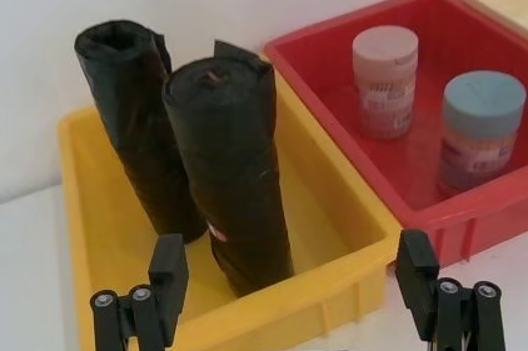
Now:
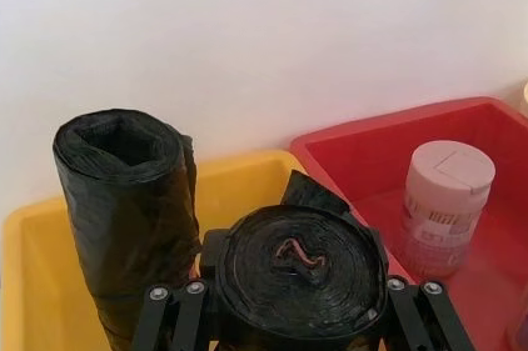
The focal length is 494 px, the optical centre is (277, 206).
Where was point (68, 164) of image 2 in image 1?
[84, 54]
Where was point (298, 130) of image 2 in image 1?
[269, 36]
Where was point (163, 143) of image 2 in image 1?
[140, 36]
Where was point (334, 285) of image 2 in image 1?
[226, 89]
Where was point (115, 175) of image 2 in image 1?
[112, 57]
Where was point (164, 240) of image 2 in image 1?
[151, 101]
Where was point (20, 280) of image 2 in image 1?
[72, 159]
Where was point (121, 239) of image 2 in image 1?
[124, 102]
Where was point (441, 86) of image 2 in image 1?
out of view
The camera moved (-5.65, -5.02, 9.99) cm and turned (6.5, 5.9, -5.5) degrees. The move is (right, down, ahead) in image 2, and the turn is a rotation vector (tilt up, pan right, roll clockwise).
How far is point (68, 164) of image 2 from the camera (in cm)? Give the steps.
In image 1: (84, 54)
Lens distortion: small
Without the rotation = (84, 54) rotated by (-6.5, -5.9, 5.5) degrees = (43, 88)
Parallax in y = 88 - 164 = -76 px
Pixels from centre = 88 - 206 = -118 px
Depth = (focal length · move down - pixels from centre · move ahead) / parallax = (494 · (-5.02) - (-118) · 9.99) / (-76) = (-2479.88 - (-1178.82)) / (-76) = -1301.06 / (-76) = 17.1 cm
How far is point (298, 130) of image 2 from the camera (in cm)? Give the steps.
In image 1: (269, 36)
Lens distortion: small
Without the rotation = (269, 36) rotated by (-6.5, -5.9, 5.5) degrees = (232, 93)
Parallax in x = 232 - 298 = -66 px
Pixels from centre = 232 - 277 = -45 px
Depth = (focal length · move right - pixels from centre · move ahead) / parallax = (494 · (-5.65) - (-45) · 9.99) / (-66) = (-2791.1 - (-449.55)) / (-66) = -2341.55 / (-66) = 35.5 cm
